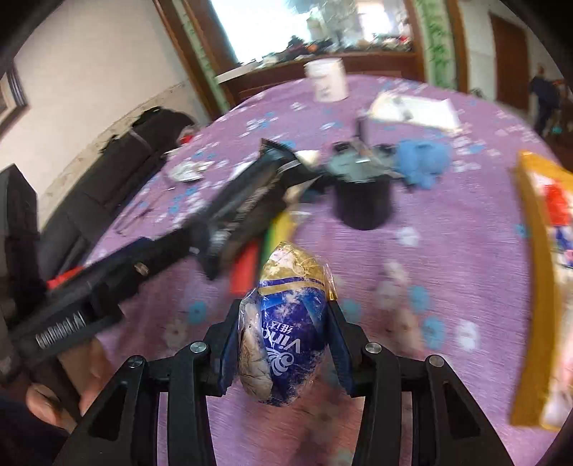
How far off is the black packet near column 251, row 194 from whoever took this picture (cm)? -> About 16.2 centimetres.
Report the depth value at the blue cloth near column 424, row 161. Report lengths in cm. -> About 17.2 centimetres.
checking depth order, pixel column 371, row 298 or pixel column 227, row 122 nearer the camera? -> Pixel column 371, row 298.
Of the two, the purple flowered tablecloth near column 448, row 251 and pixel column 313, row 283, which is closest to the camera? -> Pixel column 313, row 283.
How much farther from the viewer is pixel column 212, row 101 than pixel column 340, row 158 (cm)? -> About 120.6 centimetres.
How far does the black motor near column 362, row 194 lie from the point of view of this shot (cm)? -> About 15.2 centimetres.
